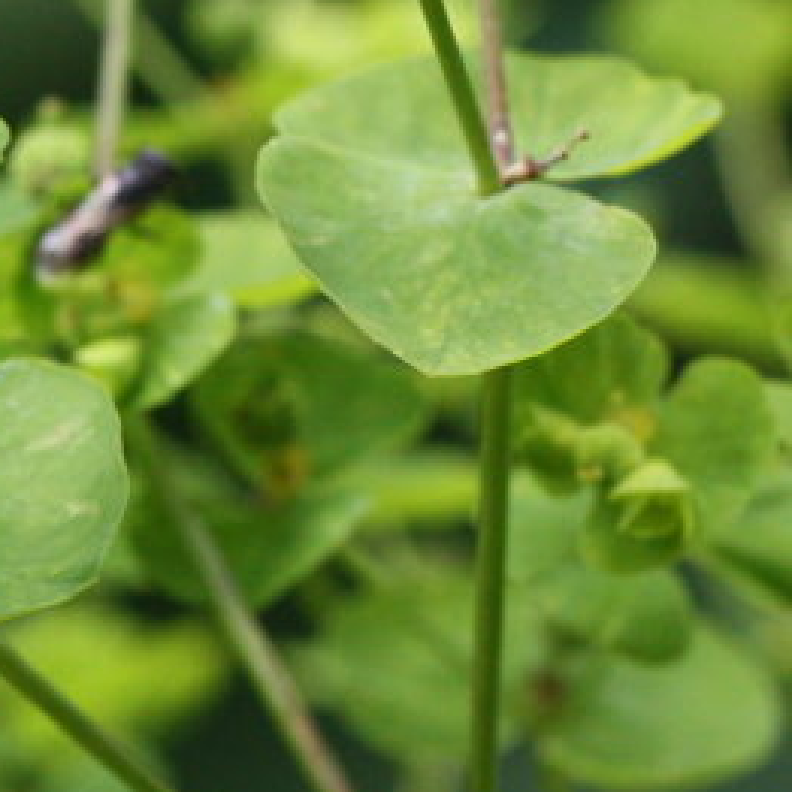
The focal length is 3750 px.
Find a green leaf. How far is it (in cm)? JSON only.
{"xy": [464, 243], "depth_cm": 12.7}
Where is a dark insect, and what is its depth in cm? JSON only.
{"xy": [104, 213], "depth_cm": 14.2}
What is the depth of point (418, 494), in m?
0.17
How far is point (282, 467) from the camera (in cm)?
14.8
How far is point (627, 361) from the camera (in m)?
0.14
